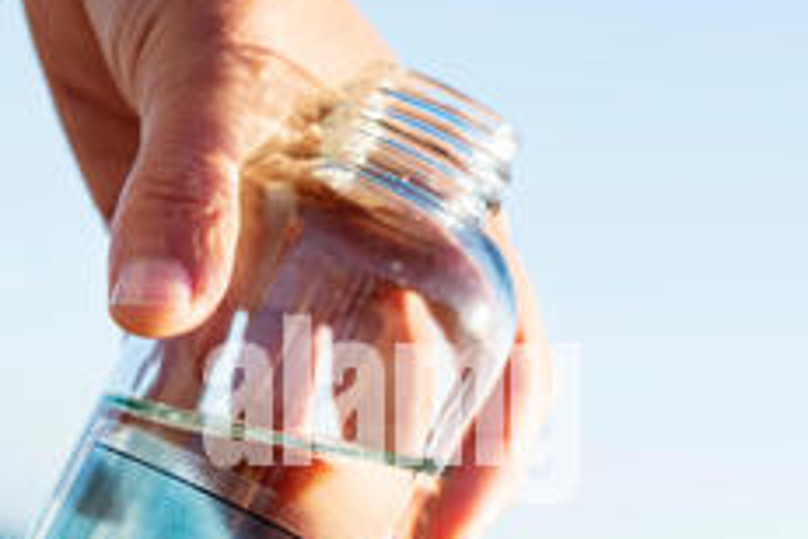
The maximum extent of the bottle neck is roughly 40 millimetres.
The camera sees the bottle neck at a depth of 537 millimetres.
